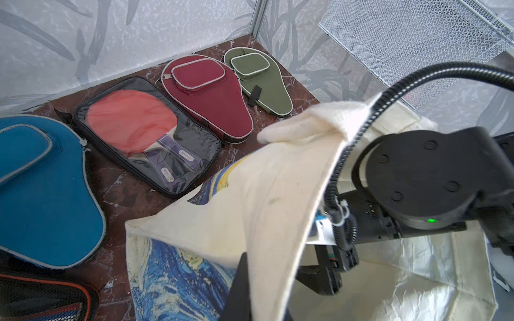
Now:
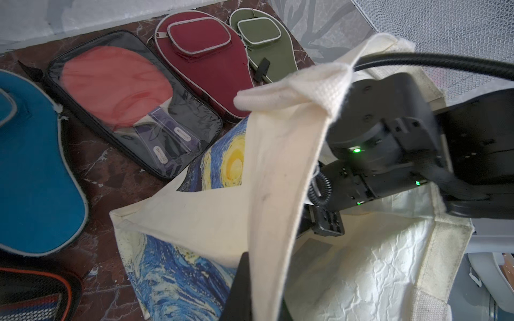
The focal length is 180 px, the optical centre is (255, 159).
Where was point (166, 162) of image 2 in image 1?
[172, 181]
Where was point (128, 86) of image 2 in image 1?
[139, 119]
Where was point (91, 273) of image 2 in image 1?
[107, 285]
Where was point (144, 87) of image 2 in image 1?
[152, 119]
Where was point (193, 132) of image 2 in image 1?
[195, 153]
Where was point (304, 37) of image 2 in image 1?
[291, 64]
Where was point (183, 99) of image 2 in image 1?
[186, 126]
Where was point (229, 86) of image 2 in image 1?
[225, 112]
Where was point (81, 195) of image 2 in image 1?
[100, 212]
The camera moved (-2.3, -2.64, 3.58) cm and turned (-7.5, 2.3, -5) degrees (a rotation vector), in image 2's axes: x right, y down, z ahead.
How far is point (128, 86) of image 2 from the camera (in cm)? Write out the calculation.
Same point in image 1: (139, 119)
Lens distortion: small
With the camera's turn undone = (139, 119) rotated by (7.5, -2.3, 5) degrees = (128, 81)
Shift in y = 81 − 86 = -5 px, too small to triangulate
Depth by eye ≈ 33.0 cm
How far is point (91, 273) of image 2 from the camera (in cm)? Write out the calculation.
Same point in image 1: (107, 285)
Lens distortion: small, but non-square pixels can throw off triangulation
Depth by eye ≈ 26.2 cm
